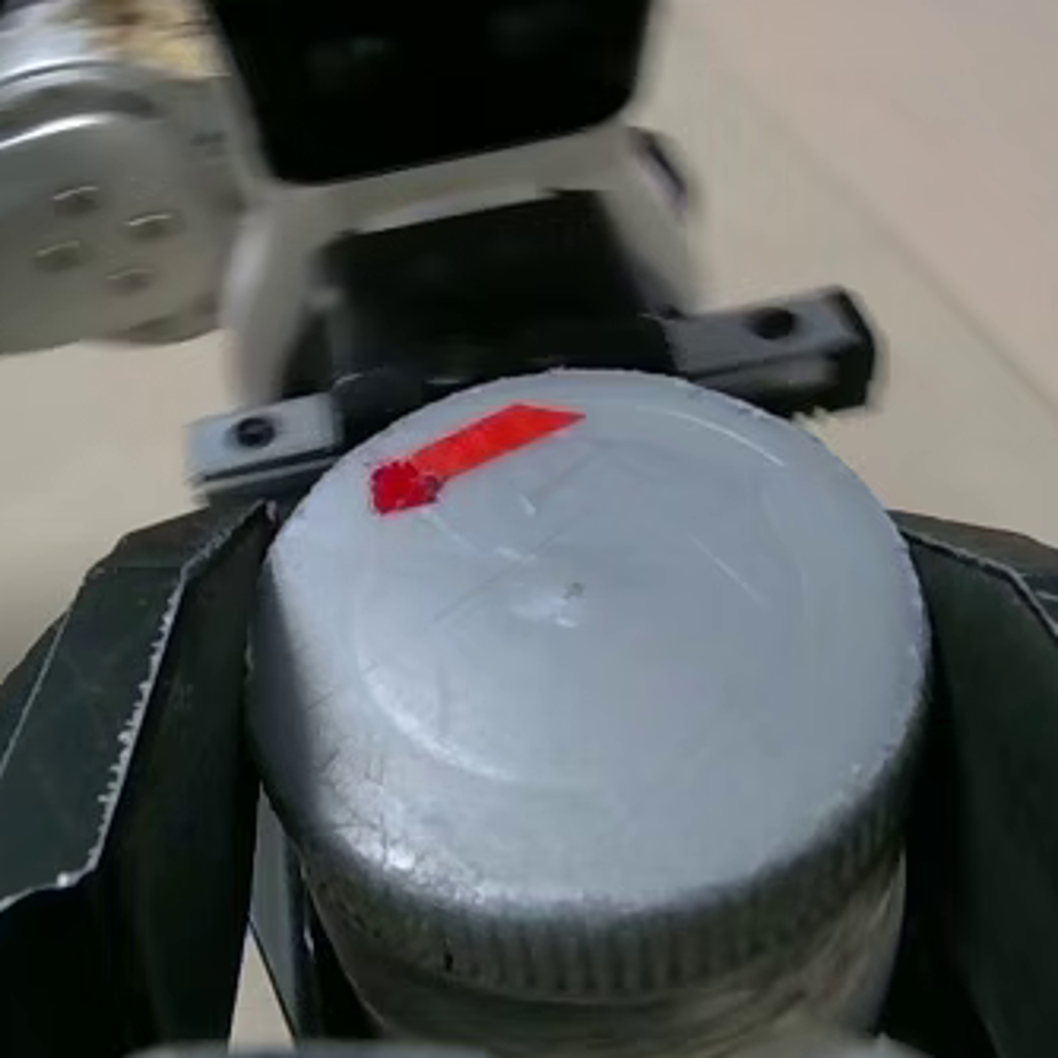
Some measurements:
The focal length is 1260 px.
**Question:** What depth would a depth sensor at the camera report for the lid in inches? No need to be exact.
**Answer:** 3 inches

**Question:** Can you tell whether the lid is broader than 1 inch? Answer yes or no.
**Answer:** yes

